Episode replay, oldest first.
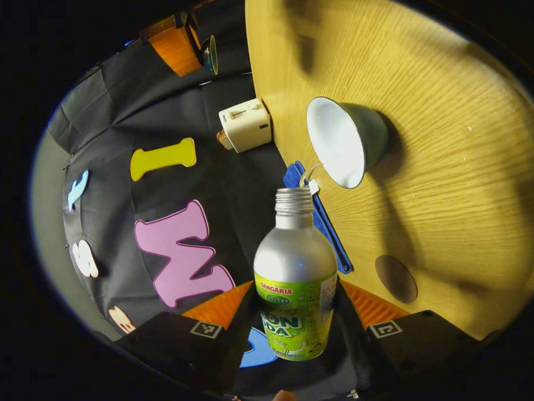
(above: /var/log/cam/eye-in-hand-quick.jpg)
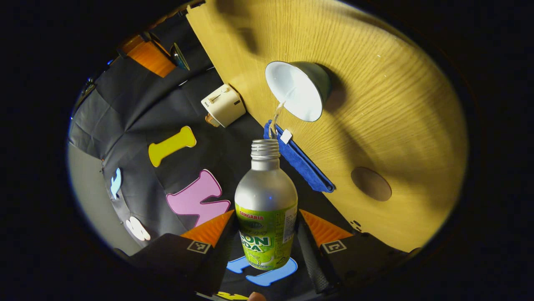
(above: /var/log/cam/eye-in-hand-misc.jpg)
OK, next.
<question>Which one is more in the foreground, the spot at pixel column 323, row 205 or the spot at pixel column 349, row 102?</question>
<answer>spot at pixel column 349, row 102</answer>
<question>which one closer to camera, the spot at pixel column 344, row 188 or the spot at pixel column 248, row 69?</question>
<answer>spot at pixel column 248, row 69</answer>
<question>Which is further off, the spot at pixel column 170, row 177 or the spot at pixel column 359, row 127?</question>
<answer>spot at pixel column 170, row 177</answer>
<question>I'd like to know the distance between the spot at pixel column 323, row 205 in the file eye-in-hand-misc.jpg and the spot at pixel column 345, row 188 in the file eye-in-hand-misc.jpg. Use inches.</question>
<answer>11.9</answer>
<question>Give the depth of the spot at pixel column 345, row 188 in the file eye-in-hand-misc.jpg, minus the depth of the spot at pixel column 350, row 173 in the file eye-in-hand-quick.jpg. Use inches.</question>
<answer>6.9</answer>
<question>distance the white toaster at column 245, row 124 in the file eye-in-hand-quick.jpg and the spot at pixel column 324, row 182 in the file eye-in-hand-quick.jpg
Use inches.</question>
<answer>16.2</answer>
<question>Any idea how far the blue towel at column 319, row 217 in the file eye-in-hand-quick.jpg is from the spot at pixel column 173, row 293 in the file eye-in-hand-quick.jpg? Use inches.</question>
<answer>22.9</answer>
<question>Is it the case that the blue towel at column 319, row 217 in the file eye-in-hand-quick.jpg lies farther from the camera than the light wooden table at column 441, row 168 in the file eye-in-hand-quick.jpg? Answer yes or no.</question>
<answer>yes</answer>
